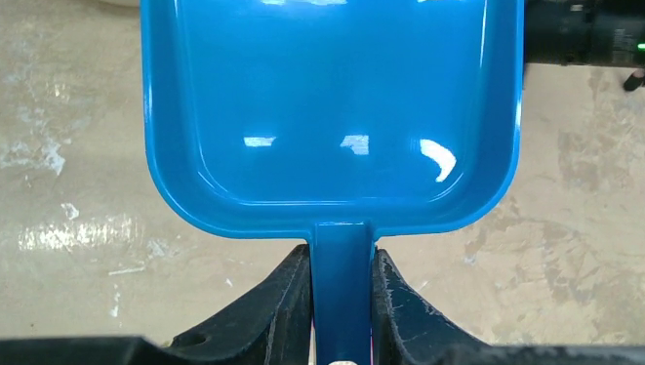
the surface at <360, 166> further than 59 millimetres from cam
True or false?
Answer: True.
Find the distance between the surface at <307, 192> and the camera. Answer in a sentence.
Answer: The estimated depth of the surface at <307, 192> from the camera is 147 millimetres.
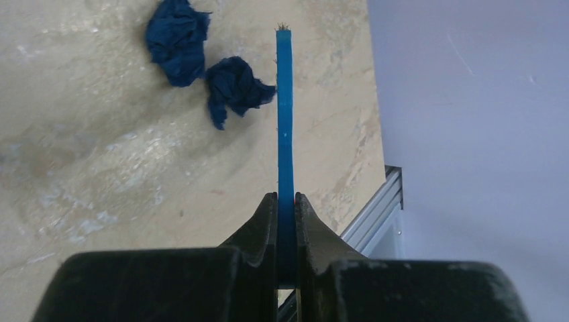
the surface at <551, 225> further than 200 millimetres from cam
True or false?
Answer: True.
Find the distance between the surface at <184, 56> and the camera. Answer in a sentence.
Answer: The estimated depth of the surface at <184, 56> from the camera is 198 millimetres.
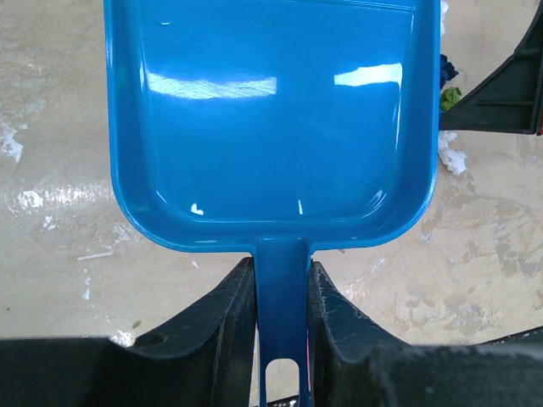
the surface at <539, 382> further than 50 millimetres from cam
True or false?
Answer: False.
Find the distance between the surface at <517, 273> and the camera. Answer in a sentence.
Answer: The estimated depth of the surface at <517, 273> from the camera is 447 millimetres.
